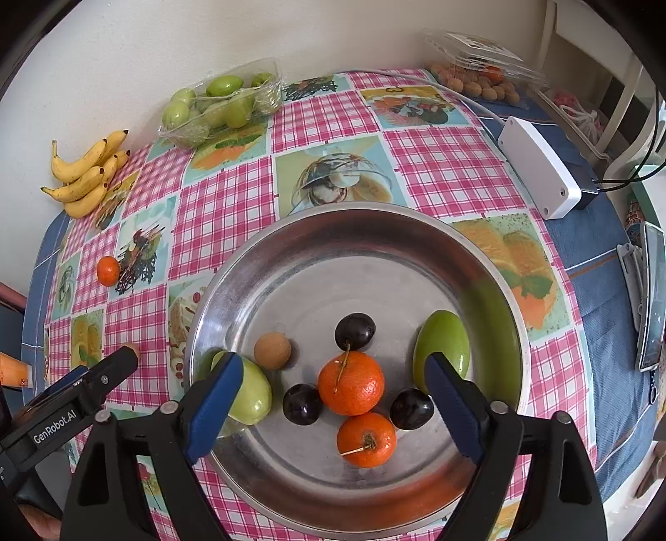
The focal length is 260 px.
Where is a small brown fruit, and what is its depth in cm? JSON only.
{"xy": [273, 351], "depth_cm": 16.5}
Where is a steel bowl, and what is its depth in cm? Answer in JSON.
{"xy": [437, 233], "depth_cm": 16.4}
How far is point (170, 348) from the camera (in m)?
0.199
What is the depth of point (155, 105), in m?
0.290
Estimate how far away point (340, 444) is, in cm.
13.4
